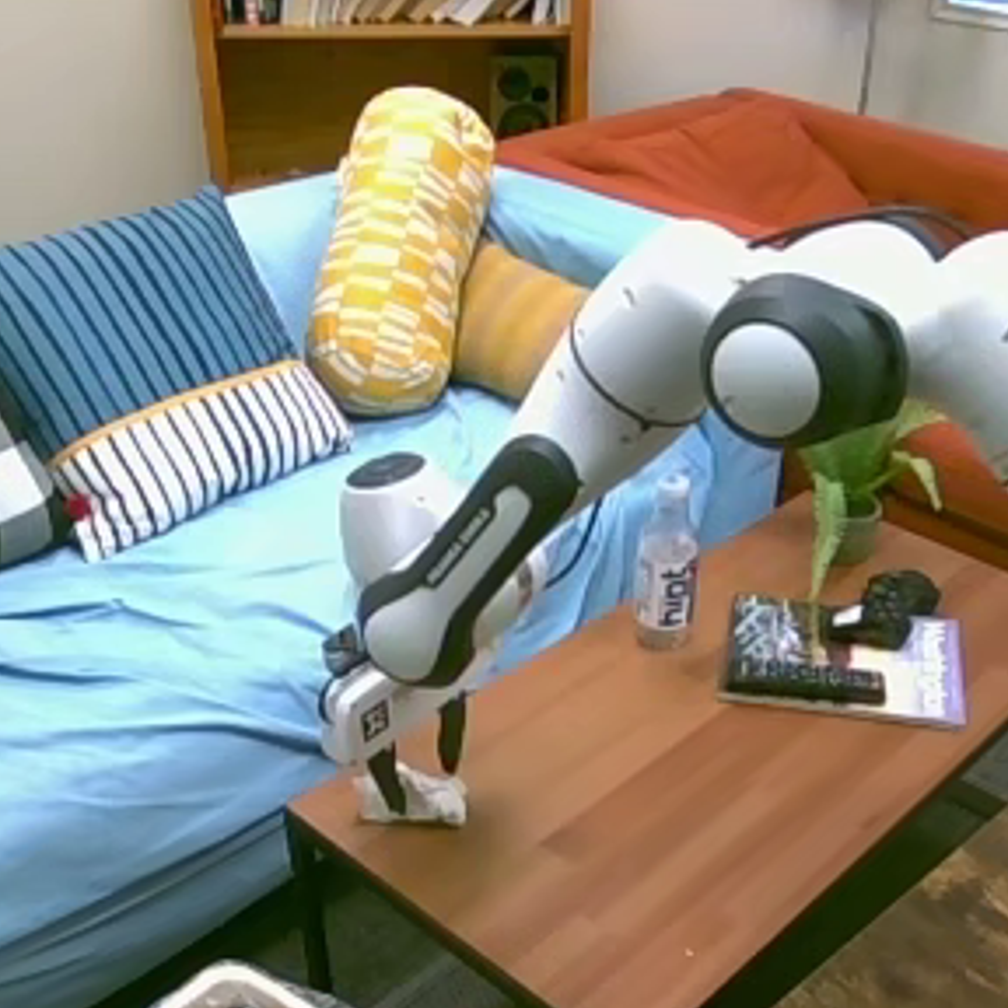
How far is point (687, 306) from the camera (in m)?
0.87
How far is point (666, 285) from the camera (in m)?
0.88
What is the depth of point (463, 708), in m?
1.32
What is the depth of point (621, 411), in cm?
93.3
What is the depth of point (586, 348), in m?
0.93
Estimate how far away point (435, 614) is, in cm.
103.1
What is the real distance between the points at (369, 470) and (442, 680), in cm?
19.5
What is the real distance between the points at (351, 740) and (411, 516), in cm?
20.9
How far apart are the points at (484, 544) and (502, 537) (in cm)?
1.6
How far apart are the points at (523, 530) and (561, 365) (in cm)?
11.6
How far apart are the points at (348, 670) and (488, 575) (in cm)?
23.7
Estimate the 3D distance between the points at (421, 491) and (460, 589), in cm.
13.7
